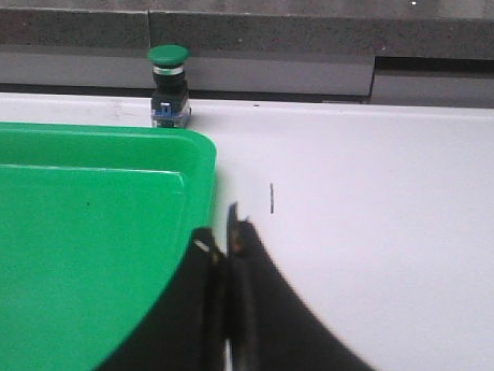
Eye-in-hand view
> Verify: TCP axis passes within 44 millimeters of the green button at 168,84. Return a boolean.
False
> Ignoring left-right and up-down, how far ahead of the fingers along the gripper's axis is the green button at 168,84, in millimetres? No need to be exact. Leave out the unit.
362
